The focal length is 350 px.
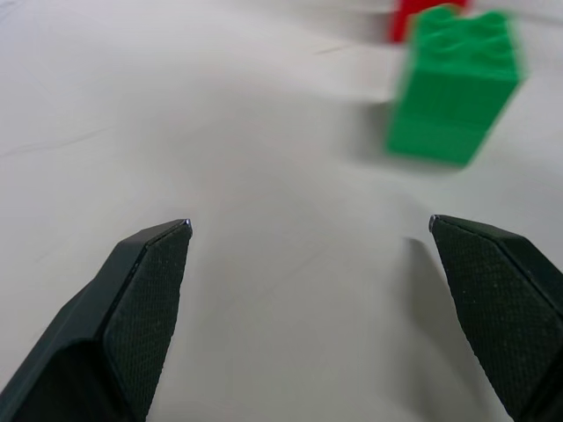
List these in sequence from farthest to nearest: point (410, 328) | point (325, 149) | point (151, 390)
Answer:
point (325, 149) → point (410, 328) → point (151, 390)

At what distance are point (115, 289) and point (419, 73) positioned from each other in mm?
102

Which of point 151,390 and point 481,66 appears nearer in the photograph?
point 151,390

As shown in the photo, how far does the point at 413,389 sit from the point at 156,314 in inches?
2.61

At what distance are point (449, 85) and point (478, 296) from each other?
6.6 cm

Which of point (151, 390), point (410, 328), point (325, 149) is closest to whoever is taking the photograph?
point (151, 390)

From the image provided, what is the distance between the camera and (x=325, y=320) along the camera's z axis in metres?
0.10

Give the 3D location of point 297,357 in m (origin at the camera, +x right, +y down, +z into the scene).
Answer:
(0.004, 0.040, 0.095)

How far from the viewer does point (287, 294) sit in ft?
0.35

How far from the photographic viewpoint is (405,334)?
0.315 feet

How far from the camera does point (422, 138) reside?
12.3 cm

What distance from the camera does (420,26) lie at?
11.3 centimetres

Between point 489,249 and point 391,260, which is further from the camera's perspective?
point 391,260

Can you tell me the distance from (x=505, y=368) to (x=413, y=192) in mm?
69

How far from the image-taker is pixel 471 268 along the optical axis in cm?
8.1

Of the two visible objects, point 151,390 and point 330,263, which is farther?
point 330,263

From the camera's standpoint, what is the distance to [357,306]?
10.3 centimetres

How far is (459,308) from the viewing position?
85 mm

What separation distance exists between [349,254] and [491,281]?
0.05 m

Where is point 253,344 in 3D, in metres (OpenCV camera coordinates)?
(-0.008, 0.037, 0.097)

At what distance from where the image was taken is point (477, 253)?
0.08 meters

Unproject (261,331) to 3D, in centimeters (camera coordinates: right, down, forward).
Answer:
(-0.6, 3.4, 10.0)

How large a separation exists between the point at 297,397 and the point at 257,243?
1.91 inches
